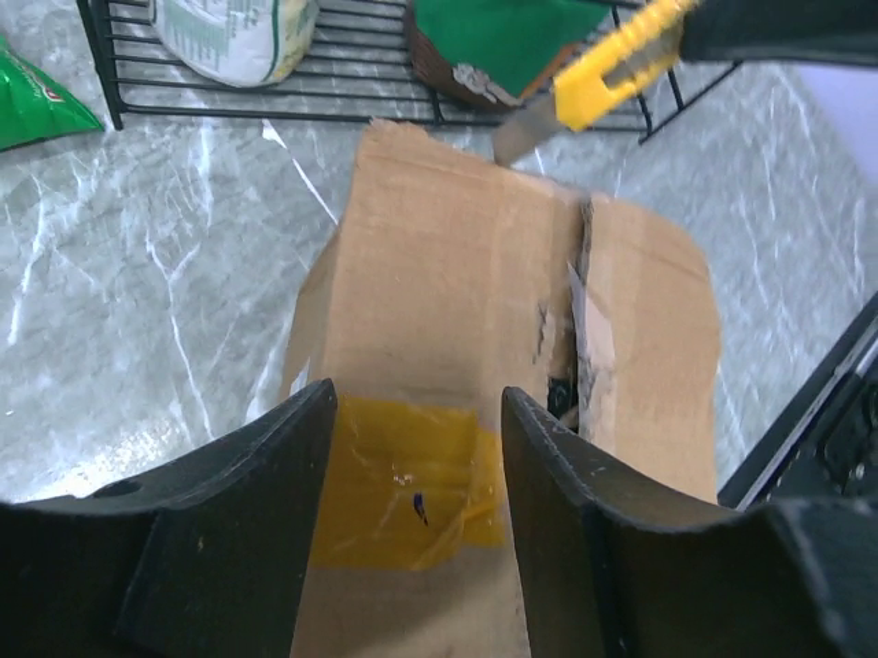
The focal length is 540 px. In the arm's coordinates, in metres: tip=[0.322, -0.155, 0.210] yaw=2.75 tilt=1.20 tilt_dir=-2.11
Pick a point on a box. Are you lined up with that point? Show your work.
Box: at (434, 305)
Where the gripper would land if lowered vertically: (400, 403)
Error right in the image ~ 0.009 m
Error up in the image ~ 0.032 m
Image right, in the arm's axes = (cos(yaw), sin(yaw)) = (cos(2.75), sin(2.75)) = (-0.924, 0.382)
Image up, in the arm's axes = (-sin(yaw), cos(yaw)) = (-0.382, -0.924)
Move = error right * image right + error up * image up = 0.009 * (-0.924, 0.382) + 0.032 * (-0.382, -0.924) = (-0.021, -0.026) m
Target = tip + move = (0.322, -0.155) + (-0.021, -0.026) = (0.301, -0.181) m
Distance to move = sqrt((-0.021)**2 + (-0.026)**2) = 0.033 m
Lined up (within 0.02 m)? 0.033 >= 0.02, so no
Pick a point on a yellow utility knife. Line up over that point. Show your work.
Yellow utility knife: at (633, 55)
Where the gripper would land if lowered vertically: (400, 403)
Error right in the image ~ 0.055 m
Error up in the image ~ 0.103 m
Image right, in the arm's axes = (cos(yaw), sin(yaw)) = (cos(2.75), sin(2.75)) = (-0.924, 0.382)
Image up, in the arm's axes = (-sin(yaw), cos(yaw)) = (-0.382, -0.924)
Move = error right * image right + error up * image up = 0.055 * (-0.924, 0.382) + 0.103 * (-0.382, -0.924) = (-0.090, -0.074) m
Target = tip + move = (0.322, -0.155) + (-0.090, -0.074) = (0.232, -0.229) m
Distance to move = sqrt((-0.090)**2 + (-0.074)**2) = 0.117 m
Lined up before moving (within 0.02 m)? 0.117 >= 0.02, so no
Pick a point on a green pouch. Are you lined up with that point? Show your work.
Green pouch: at (37, 110)
Where the gripper would land if lowered vertically: (400, 403)
Error right in the image ~ -0.160 m
Error up in the image ~ 0.160 m
Image right, in the arm's axes = (cos(yaw), sin(yaw)) = (cos(2.75), sin(2.75)) = (-0.924, 0.382)
Image up, in the arm's axes = (-sin(yaw), cos(yaw)) = (-0.382, -0.924)
Move = error right * image right + error up * image up = -0.160 * (-0.924, 0.382) + 0.160 * (-0.382, -0.924) = (0.087, -0.209) m
Target = tip + move = (0.322, -0.155) + (0.087, -0.209) = (0.409, -0.364) m
Distance to move = sqrt(0.087**2 + (-0.209)**2) = 0.226 m
Lined up (within 0.02 m)? 0.226 >= 0.02, so no
